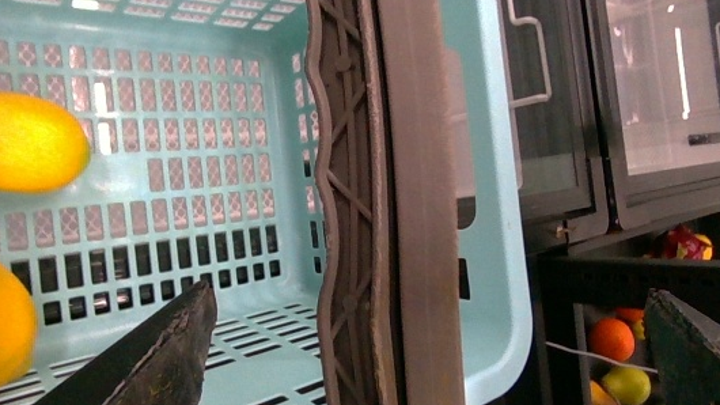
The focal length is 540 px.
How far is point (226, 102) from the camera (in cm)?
40.2
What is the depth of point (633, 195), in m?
0.824
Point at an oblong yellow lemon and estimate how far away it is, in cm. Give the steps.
Position in the image: (12, 142)
Opposite edges: (19, 94), (19, 190)
Apparent size = 190 - 94 = 96 px
Actual size: about 5.1 cm
Depth = focal length * actual size / apparent size = 540 * 5.1 / 96 = 28.7 cm
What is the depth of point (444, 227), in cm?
9.8
